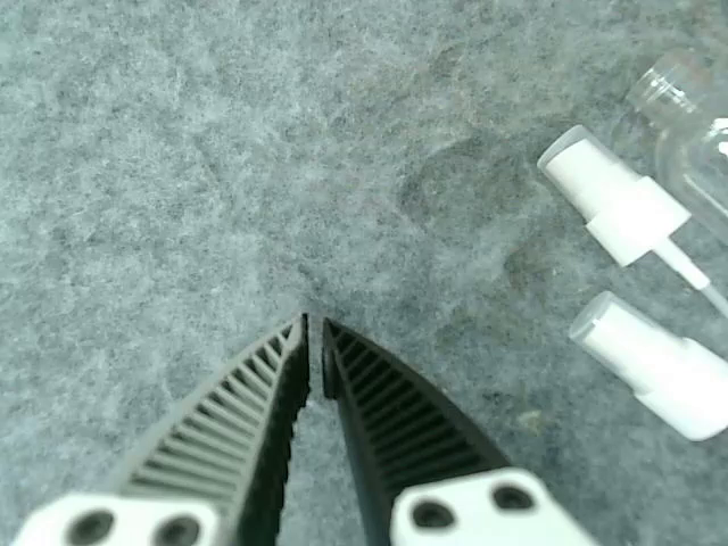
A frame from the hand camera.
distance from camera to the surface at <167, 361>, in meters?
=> 0.144 meters.
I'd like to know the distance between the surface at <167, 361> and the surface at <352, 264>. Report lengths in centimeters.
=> roughly 5.8 centimeters
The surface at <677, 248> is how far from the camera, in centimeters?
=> It's about 14.5 centimeters away.
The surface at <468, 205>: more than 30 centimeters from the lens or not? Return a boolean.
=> False
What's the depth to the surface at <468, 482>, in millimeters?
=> I'd say 76 millimeters.
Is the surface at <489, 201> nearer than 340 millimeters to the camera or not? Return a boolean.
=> True
